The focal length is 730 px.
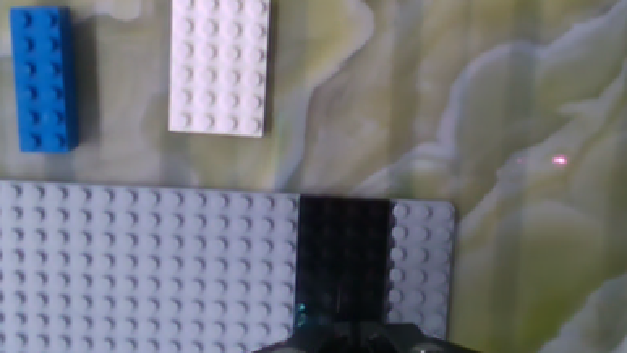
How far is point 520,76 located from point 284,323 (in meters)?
0.12

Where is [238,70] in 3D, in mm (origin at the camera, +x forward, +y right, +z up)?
(249, -25, 36)

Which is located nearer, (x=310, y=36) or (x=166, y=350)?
(x=310, y=36)

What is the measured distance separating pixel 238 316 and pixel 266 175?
53 millimetres

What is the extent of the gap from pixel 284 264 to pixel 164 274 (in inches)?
1.70

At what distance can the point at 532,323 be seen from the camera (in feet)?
0.88

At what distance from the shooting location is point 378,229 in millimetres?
258

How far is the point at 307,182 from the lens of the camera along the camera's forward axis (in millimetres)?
261

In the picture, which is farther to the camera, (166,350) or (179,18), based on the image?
(166,350)

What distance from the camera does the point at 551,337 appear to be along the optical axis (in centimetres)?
26.9

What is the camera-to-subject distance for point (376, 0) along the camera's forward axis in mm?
243

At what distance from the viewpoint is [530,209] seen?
0.26 m

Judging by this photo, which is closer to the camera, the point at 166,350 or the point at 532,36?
the point at 532,36

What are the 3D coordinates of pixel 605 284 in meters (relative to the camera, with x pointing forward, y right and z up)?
(0.263, 0.106, -0.039)

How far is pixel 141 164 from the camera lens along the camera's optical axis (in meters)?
0.26

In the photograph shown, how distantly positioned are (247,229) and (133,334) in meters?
0.06

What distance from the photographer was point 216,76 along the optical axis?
25.0 centimetres

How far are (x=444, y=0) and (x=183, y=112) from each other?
0.10 metres

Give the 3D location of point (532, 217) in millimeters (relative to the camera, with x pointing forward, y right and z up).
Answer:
(258, 78, -15)

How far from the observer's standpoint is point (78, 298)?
274mm

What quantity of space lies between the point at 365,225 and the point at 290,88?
0.180 ft
